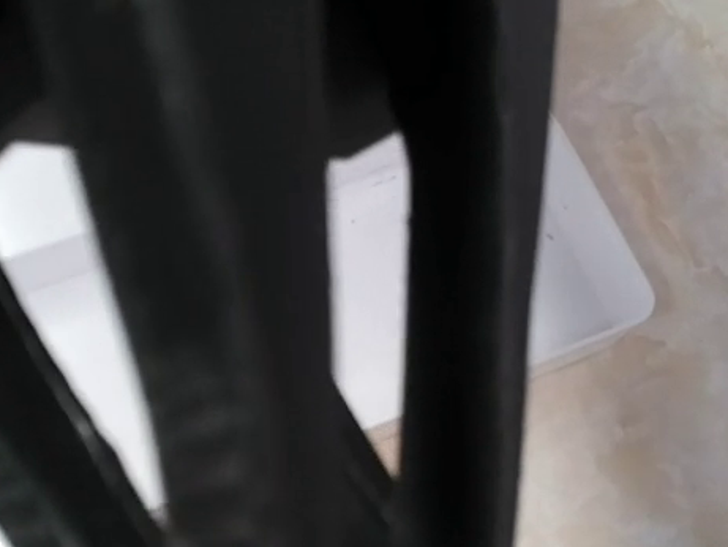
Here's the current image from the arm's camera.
Is the camera closer to pixel (400, 190) than to pixel (586, 343)? no
Out of pixel (479, 52) and pixel (270, 65), which is closer in? pixel (270, 65)
Pixel (270, 65) is how far from pixel (123, 365)? (in mm) 264 mm
Measure pixel (33, 165) to pixel (586, 343), straight line. (in mm) 230 mm
Is pixel (123, 365) nearer to the camera than pixel (10, 441), or the other way round? pixel (10, 441)
